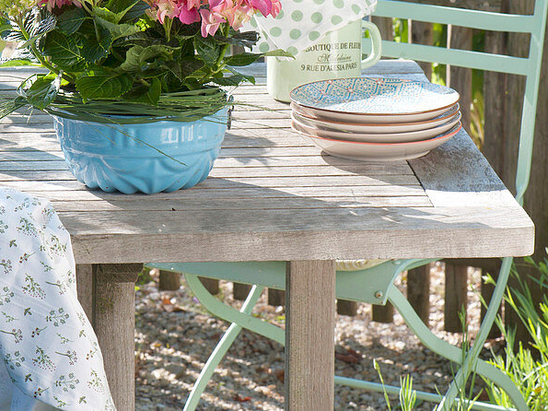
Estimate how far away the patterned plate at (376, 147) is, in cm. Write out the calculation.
Edge pixels: (295, 130), (461, 127)
True size ≈ 19.4 cm
Size in pixels = √((461 − 295)² + (130 − 127)²) = 166 px
Focal length ≈ 2360 px
Depth = focal length × true size / size in pixels = 2360 × 19.4 / 166 = 275.8 cm
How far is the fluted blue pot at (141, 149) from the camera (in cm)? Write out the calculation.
Edge pixels: (57, 139), (226, 130)
True size ≈ 18.9 cm
Size in pixels = √((226 − 57)² + (139 − 130)²) = 169 px
Depth = focal length × true size / size in pixels = 2360 × 18.9 / 169 = 263.9 cm
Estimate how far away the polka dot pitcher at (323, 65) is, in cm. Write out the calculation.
Edge pixels: (266, 85), (381, 38)
True size ≈ 15.4 cm
Size in pixels = √((381 − 266)² + (85 − 38)²) = 124 px
Depth = focal length × true size / size in pixels = 2360 × 15.4 / 124 = 293.1 cm
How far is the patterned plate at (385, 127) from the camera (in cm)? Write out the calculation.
Edge pixels: (293, 119), (460, 116)
True size ≈ 19.6 cm
Size in pixels = √((460 − 293)² + (119 − 116)²) = 167 px
Depth = focal length × true size / size in pixels = 2360 × 19.6 / 167 = 277.0 cm
